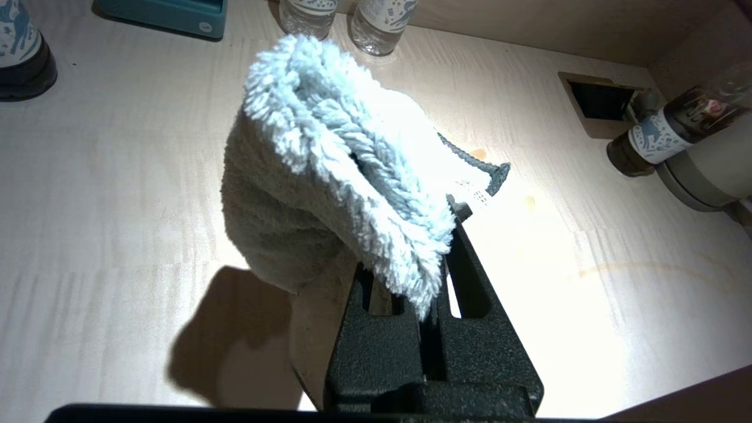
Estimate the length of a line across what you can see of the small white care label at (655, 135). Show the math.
Actual size ≈ 6.5 cm
Opposite edges: (645, 119), (669, 157)
Size in the image = √((669 − 645)² + (157 − 119)²) = 45 px
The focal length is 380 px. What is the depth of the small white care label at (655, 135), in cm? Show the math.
Distance = focal length × actual size ÷ size in the image = 380 × 6.5 ÷ 45 = 54.9 cm
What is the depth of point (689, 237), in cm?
58.2
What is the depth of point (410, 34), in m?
0.542
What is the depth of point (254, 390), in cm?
29.0
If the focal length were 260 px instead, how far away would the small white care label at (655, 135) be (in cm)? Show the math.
Distance = focal length × actual size ÷ size in the image = 260 × 6.5 ÷ 45 = 37.6 cm
